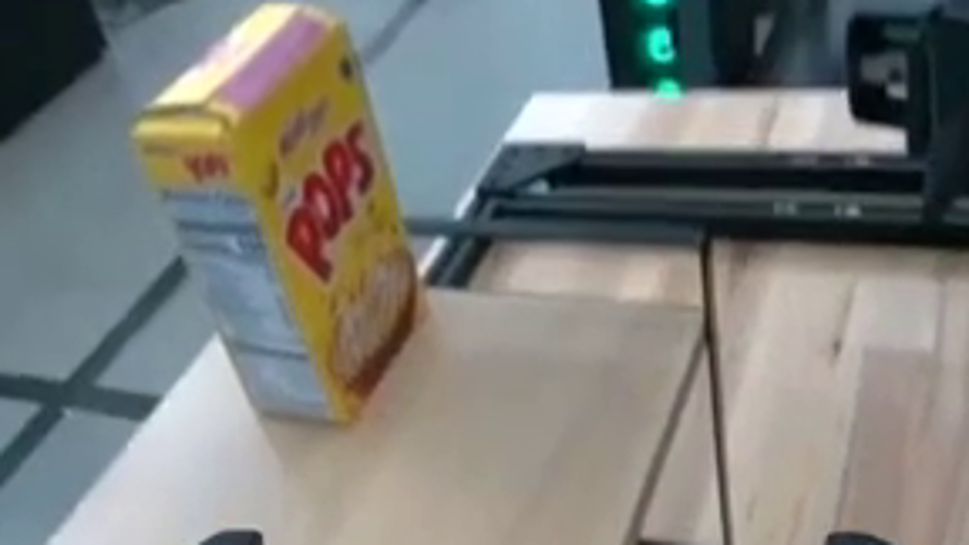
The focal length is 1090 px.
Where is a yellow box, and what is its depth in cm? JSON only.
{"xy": [260, 146], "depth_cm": 32.9}
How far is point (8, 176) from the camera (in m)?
3.04
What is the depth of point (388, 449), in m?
0.38
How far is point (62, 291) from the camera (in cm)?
250.0
